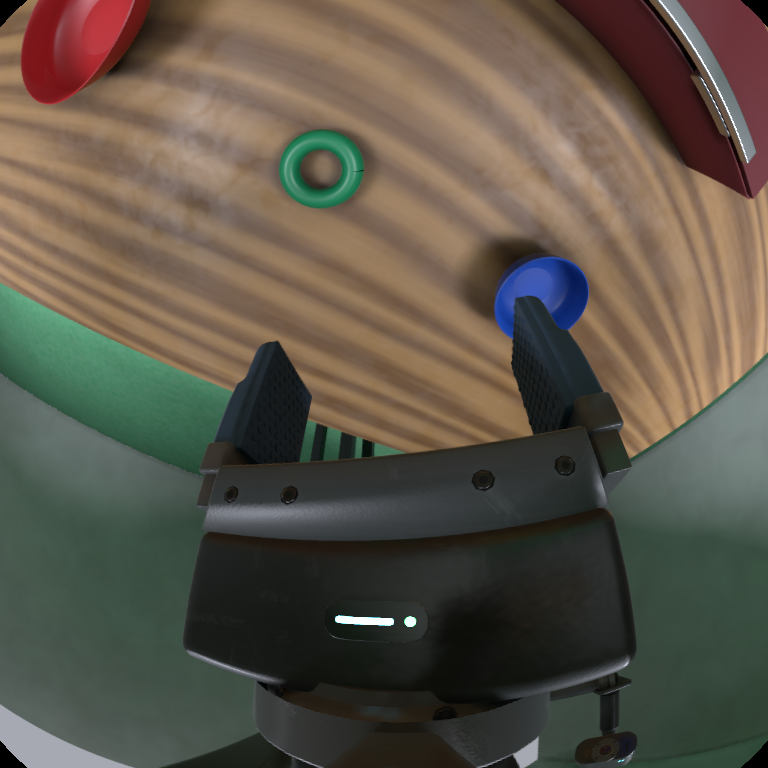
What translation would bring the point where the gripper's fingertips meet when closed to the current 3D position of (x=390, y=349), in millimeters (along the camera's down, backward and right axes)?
(-27, -236, 1)

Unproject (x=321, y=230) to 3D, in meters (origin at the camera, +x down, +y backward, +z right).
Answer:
(-0.139, -0.259, -0.056)

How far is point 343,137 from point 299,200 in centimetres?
6.4

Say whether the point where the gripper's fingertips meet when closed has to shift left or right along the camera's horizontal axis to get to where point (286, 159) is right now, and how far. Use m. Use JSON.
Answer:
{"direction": "left", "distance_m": 0.082}

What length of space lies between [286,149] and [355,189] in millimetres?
66

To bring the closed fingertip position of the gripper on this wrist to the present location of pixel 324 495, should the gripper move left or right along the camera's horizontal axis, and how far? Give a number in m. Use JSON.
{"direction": "left", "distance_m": 0.020}

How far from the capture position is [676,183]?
0.574 feet

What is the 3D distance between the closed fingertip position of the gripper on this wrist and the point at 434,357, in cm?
25.1

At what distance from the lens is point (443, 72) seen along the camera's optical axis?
0.495ft

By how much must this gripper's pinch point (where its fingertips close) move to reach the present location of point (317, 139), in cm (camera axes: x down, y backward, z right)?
(-16.9, -5.3, -5.6)

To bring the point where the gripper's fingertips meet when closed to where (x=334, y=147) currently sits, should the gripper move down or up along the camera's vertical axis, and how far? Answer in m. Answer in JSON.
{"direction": "up", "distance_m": 0.164}

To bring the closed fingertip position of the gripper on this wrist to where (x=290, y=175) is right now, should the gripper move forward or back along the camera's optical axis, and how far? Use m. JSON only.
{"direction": "forward", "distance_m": 0.074}

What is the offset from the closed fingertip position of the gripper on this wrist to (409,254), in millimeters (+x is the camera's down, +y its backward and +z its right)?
(-107, -146, 17)

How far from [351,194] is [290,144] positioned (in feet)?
0.22

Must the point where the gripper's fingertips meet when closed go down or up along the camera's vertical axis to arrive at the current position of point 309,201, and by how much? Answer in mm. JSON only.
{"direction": "up", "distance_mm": 135}

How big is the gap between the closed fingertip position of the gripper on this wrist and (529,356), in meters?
0.05

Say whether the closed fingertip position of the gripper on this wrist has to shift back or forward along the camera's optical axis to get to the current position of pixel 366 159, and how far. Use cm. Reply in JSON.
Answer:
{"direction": "forward", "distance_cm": 8.0}

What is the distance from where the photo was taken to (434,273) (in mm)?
291

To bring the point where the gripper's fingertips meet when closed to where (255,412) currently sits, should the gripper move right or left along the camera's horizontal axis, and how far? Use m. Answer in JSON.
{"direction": "left", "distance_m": 0.051}

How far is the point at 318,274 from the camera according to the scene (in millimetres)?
293
